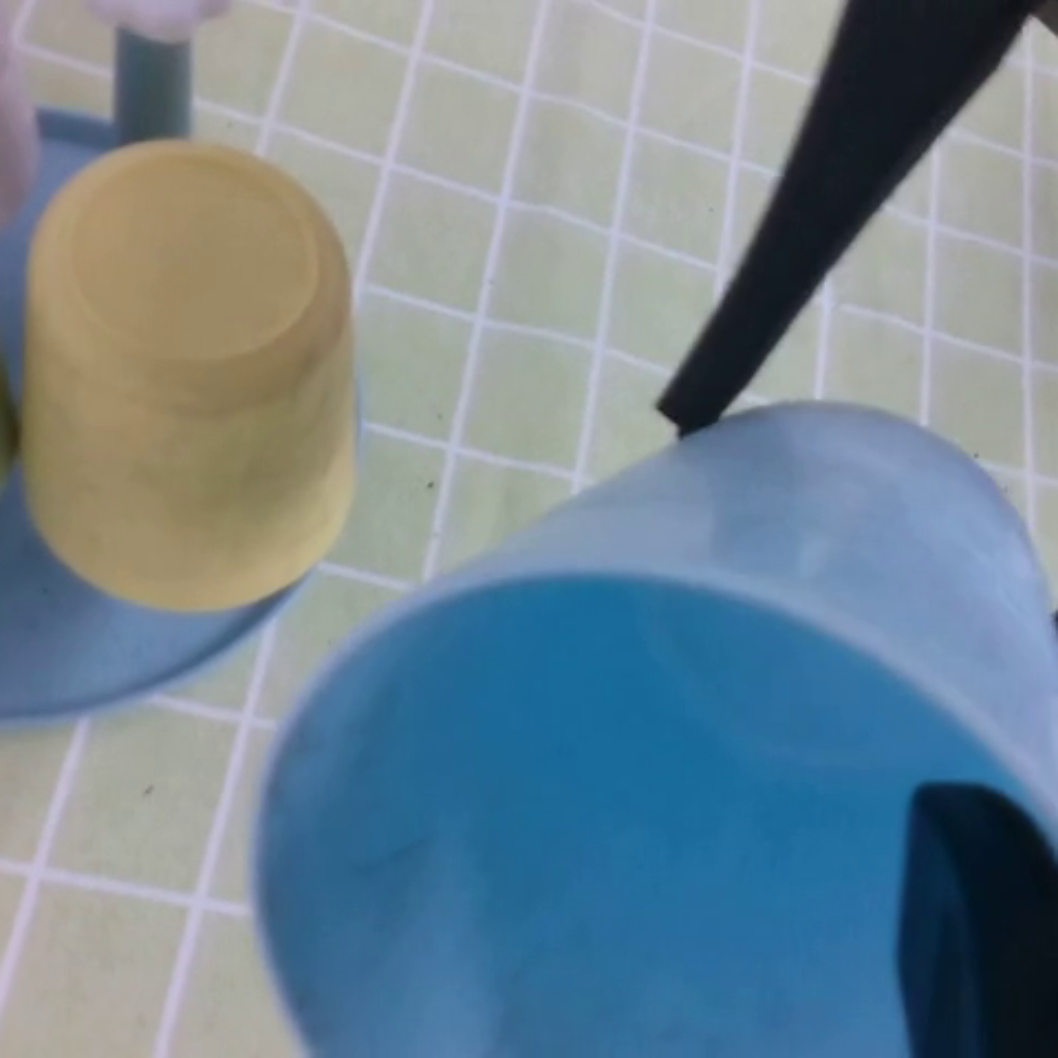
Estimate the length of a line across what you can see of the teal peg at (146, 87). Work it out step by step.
Physical size ≈ 1.7 cm
Edge pixels: (115, 87), (190, 87)
Apparent size = 190 - 115 = 75 px
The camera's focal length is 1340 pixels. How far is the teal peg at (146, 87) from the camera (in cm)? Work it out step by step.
Depth = focal length · physical size / apparent size = 1340 · 1.7 / 75 = 30.4 cm
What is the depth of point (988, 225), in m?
0.53
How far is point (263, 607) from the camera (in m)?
0.39
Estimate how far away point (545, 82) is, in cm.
51.1
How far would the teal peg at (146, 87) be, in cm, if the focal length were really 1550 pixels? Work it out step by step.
Depth = focal length · physical size / apparent size = 1550 · 1.7 / 75 = 35.1 cm
